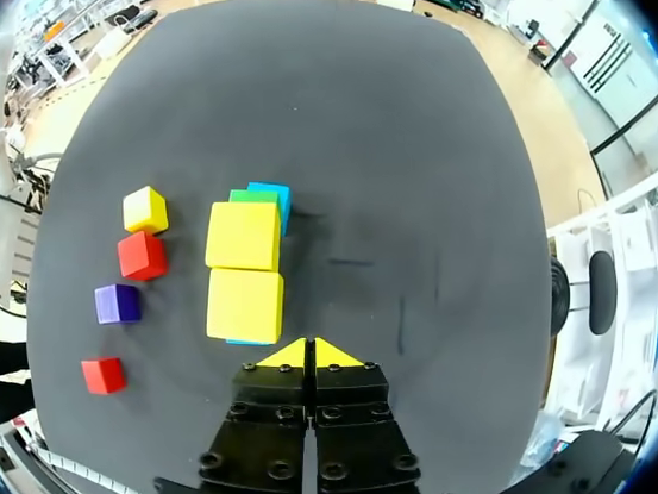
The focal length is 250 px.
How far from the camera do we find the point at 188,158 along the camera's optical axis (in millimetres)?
204

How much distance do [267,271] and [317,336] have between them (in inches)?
3.87

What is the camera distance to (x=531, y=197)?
0.24m

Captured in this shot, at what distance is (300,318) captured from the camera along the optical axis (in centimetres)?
18.3

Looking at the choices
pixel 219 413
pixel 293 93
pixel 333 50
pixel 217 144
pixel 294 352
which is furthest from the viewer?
pixel 333 50

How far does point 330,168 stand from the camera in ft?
0.70

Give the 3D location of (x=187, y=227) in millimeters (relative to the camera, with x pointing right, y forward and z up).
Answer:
(-120, 189, 17)

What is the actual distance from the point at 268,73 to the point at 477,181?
266 mm

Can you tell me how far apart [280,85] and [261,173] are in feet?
0.39

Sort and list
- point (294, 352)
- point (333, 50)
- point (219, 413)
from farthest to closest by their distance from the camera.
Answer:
point (333, 50) > point (219, 413) > point (294, 352)

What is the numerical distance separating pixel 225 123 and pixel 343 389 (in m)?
0.25

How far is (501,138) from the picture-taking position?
0.25 metres

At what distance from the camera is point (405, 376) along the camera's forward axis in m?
0.18

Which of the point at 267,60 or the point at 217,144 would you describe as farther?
the point at 267,60

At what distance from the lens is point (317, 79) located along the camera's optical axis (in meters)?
0.24

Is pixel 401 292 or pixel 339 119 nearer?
pixel 401 292

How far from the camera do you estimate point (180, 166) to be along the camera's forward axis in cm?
20.2

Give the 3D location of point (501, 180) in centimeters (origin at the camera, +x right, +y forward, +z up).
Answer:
(20.1, 23.5, 7.8)

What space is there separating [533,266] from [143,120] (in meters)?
0.48

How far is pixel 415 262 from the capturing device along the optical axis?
0.662 ft

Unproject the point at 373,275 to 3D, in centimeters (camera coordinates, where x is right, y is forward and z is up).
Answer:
(3.5, 19.6, -2.2)

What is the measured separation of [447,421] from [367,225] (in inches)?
7.79

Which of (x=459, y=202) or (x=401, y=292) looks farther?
(x=459, y=202)
